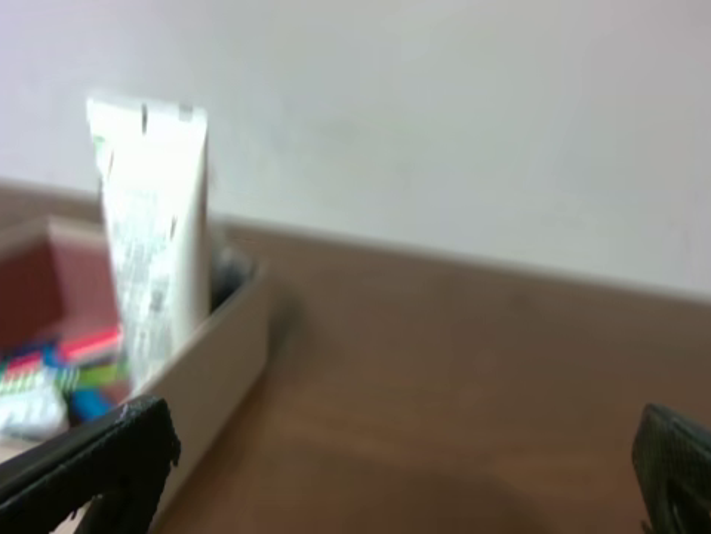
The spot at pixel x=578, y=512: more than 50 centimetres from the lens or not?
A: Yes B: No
B
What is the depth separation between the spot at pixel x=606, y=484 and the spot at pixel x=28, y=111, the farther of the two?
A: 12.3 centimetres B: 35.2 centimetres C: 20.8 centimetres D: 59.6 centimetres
B
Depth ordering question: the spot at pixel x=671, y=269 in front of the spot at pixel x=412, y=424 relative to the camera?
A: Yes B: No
B
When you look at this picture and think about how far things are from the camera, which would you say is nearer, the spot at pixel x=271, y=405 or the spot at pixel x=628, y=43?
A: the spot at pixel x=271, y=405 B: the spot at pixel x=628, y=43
A
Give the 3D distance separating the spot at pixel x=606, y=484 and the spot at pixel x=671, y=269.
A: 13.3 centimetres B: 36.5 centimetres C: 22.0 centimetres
B
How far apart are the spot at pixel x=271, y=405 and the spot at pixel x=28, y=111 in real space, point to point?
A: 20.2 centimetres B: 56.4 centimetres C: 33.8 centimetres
B
